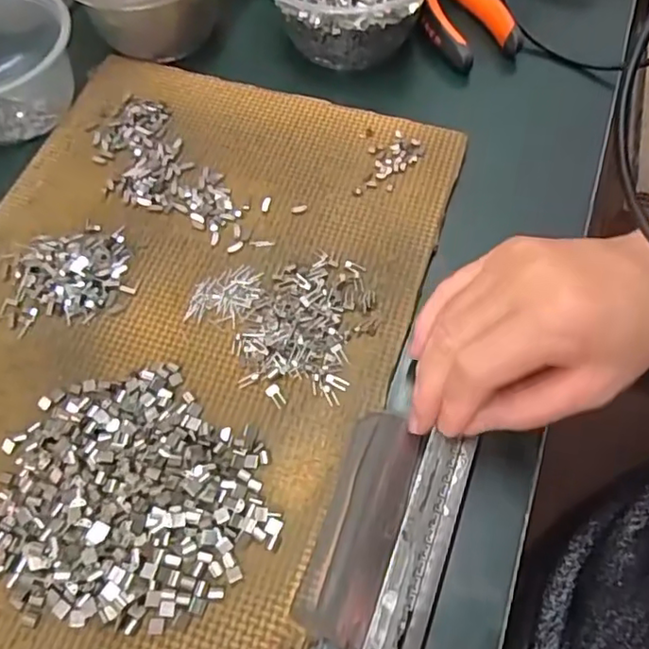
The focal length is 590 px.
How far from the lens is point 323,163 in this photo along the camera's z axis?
38.4 cm

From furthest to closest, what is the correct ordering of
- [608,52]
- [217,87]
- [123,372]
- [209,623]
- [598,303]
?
[608,52] > [217,87] > [123,372] > [209,623] > [598,303]

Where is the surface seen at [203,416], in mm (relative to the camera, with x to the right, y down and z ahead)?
(-62, 47, 307)

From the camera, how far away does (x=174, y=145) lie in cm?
39.3

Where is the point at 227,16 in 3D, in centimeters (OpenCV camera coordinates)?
(-8.1, -25.8, 49.9)

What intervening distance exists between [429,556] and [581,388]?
3.80 inches

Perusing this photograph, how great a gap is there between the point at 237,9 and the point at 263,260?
0.268 meters

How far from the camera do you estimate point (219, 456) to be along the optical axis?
0.294 meters

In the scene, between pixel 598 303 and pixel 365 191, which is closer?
pixel 598 303

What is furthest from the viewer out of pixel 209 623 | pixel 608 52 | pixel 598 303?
pixel 608 52

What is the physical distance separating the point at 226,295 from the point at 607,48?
1.330ft

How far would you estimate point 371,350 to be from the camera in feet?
1.053

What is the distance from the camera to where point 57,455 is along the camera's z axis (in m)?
0.290

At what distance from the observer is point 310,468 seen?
294 millimetres

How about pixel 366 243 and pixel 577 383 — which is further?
pixel 366 243

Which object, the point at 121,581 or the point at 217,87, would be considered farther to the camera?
the point at 217,87

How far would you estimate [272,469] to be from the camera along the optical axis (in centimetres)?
29.3

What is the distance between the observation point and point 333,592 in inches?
10.31

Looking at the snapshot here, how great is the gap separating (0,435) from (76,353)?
0.180 feet

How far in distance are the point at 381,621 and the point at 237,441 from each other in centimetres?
10.8

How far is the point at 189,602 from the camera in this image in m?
0.262

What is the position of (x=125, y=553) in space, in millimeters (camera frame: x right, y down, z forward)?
(-89, 102, 269)

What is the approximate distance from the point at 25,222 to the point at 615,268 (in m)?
0.332
